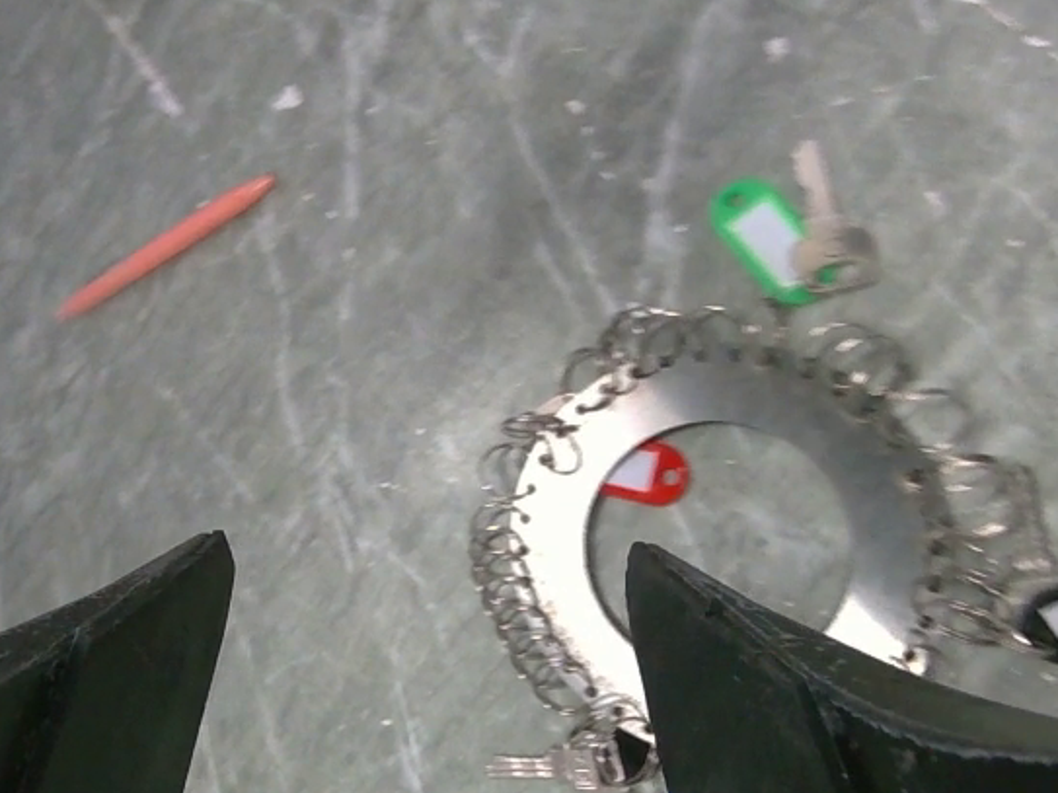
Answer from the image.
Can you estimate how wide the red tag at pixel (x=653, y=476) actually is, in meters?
The red tag at pixel (x=653, y=476) has a width of 0.025m.
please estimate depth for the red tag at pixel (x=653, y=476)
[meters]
The red tag at pixel (x=653, y=476) sits 0.269m from the camera.
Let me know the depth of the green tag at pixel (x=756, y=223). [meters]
The green tag at pixel (x=756, y=223) lies at roughly 0.258m from the camera.
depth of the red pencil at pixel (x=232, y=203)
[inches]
The estimated depth of the red pencil at pixel (x=232, y=203) from the camera is 13.7in.
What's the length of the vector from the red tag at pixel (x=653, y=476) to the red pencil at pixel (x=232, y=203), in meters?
A string stretched from the red tag at pixel (x=653, y=476) to the red pencil at pixel (x=232, y=203) would measure 0.223m.
